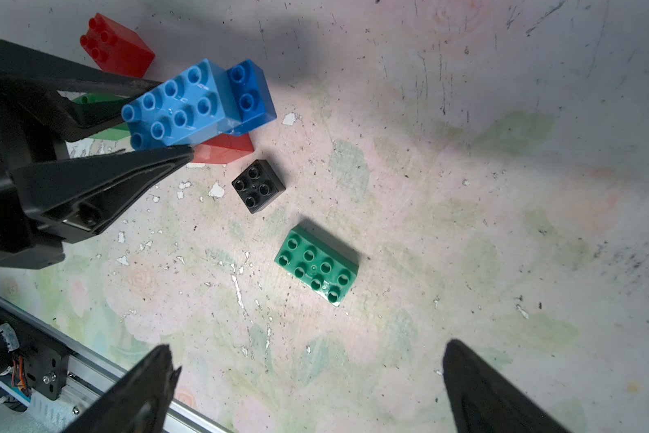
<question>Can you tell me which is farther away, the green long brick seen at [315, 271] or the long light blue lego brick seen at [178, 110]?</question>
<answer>The green long brick.</answer>
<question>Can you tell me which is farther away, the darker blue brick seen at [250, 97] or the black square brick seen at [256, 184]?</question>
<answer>The black square brick.</answer>
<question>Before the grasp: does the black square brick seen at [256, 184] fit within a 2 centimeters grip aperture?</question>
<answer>No.</answer>
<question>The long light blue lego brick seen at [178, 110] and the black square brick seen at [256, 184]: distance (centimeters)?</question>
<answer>9.7 centimeters.</answer>
